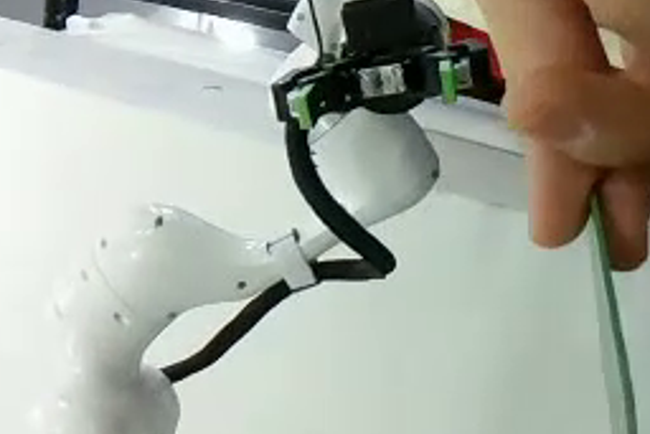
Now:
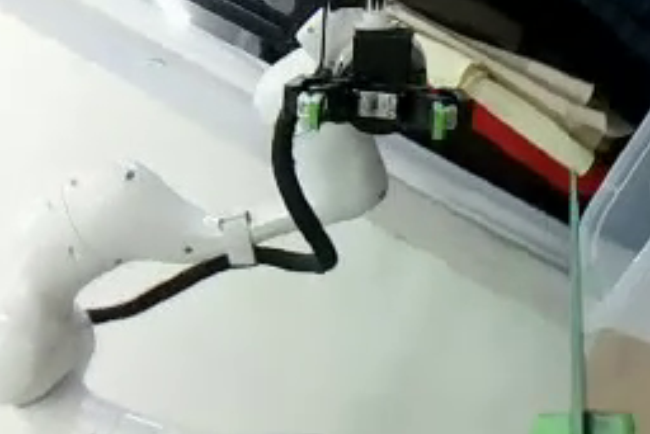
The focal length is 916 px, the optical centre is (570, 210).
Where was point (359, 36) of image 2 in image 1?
[347, 10]
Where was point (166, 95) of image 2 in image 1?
[225, 120]
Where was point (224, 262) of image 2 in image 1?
[284, 287]
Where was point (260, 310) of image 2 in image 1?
[373, 313]
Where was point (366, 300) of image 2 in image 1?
[478, 278]
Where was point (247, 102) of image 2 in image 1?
hidden
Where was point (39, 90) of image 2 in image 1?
[98, 147]
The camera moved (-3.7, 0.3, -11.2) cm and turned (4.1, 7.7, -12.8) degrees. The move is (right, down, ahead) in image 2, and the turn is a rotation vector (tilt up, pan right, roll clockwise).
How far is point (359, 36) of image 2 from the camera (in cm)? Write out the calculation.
Match in image 1: (347, 10)
Lens distortion: too large to triangulate
Depth ≈ 73.5 cm
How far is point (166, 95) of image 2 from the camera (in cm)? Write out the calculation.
Match in image 1: (225, 120)
Lens distortion: too large to triangulate
Depth ≈ 182.4 cm
